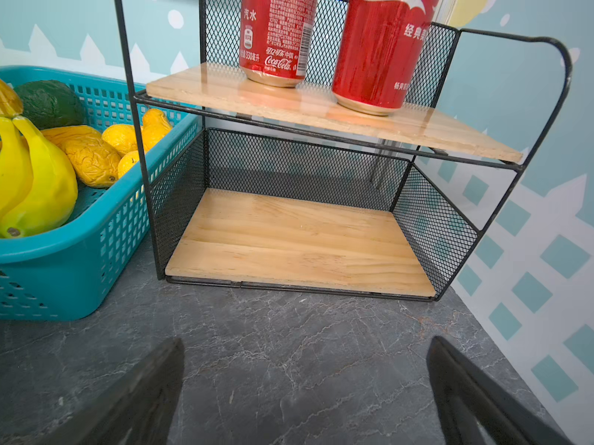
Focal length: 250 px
Q: I need to know if the wooden rack located at (298, 243) is closer than 30 inches to the camera.
A. No B. Yes
A: B
Q: I need to know if the blue basket located at (70, 270) is closer than 4 inches to the camera.
A. No B. Yes
A: A
Q: What is the true 3D distance from the surface at (239, 228) to the wooden rack located at (298, 243)?
A. 2.9 inches B. 0.9 inches C. 5.2 inches D. 1.6 inches
A: A
Q: Tell me which of the surface at (239, 228) and the surface at (141, 407) sits nearer to the lens.
A. the surface at (239, 228) B. the surface at (141, 407)
A: B
Q: camera to the surface at (418, 348) distance pls
A. 9.4 inches B. 5.9 inches
A: A
Q: Is the surface at (576, 136) farther from the camera than the surface at (108, 195)?
A. Yes B. No
A: A
Q: I'd like the distance from the camera to the surface at (574, 240).
A. 9.1 inches B. 5.9 inches
A: A
